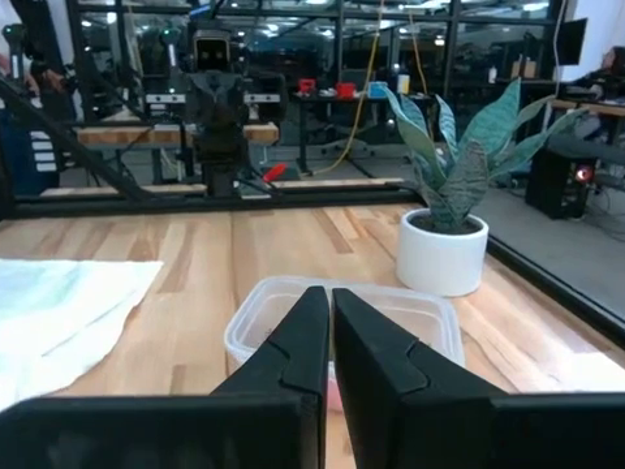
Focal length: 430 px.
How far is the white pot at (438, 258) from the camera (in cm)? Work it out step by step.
Real size ≈ 9.8 cm
Edges: (399, 247), (483, 259)
Apparent size = √((483 − 399)² + (259 − 247)²) = 85 px
Depth = focal length × real size ÷ apparent size = 430 × 9.8 ÷ 85 = 49.6 cm
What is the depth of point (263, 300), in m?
0.381
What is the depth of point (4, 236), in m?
0.630
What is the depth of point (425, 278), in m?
0.492
